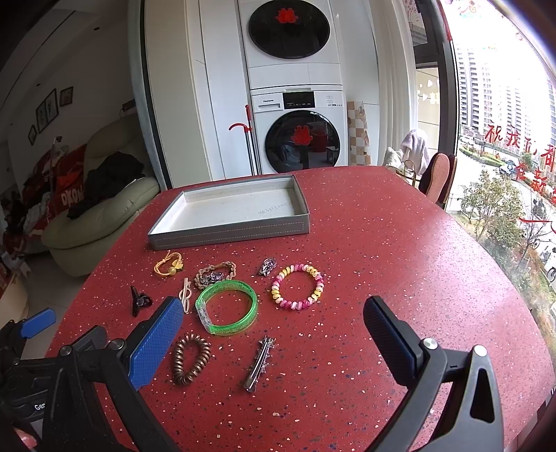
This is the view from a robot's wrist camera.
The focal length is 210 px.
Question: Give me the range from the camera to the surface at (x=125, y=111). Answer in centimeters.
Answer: 149.6 cm

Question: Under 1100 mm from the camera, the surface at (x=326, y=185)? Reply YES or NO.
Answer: YES

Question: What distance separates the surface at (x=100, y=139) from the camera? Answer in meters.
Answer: 1.182 m

